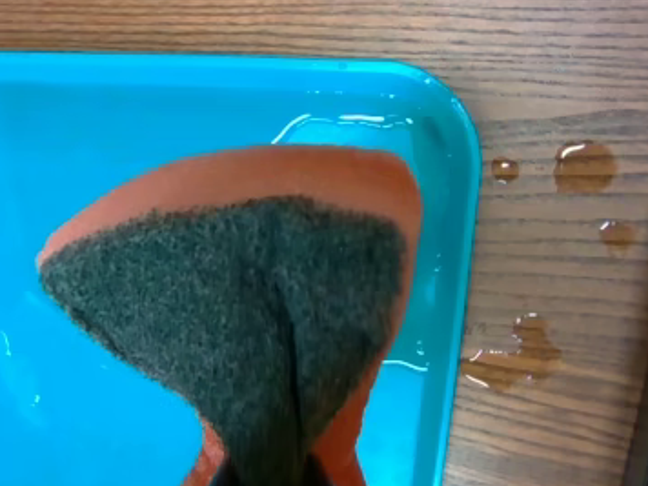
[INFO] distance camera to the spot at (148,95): 12.2 in
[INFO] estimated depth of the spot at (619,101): 10.6 in
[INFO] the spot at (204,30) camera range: 11.8 in
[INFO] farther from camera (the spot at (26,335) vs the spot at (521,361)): the spot at (26,335)
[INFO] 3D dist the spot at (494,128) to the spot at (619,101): 2.0 in
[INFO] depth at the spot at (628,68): 10.5 in
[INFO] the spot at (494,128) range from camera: 11.1 in
